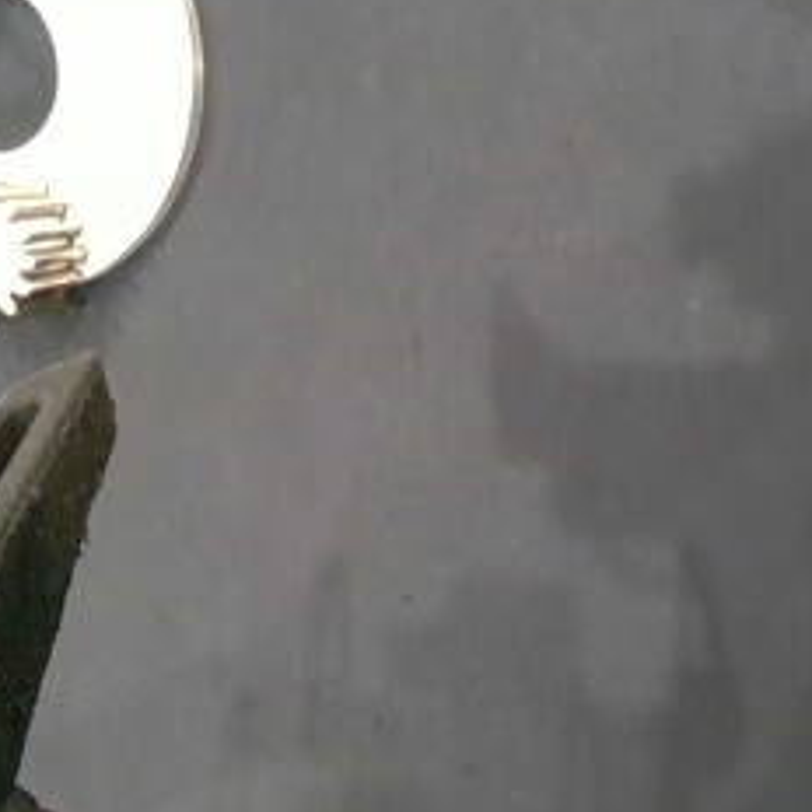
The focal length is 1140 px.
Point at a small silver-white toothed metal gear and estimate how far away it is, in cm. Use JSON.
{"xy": [12, 236], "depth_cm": 32.2}
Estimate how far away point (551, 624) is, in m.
0.34
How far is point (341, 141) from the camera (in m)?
0.33
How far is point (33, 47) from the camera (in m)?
0.35
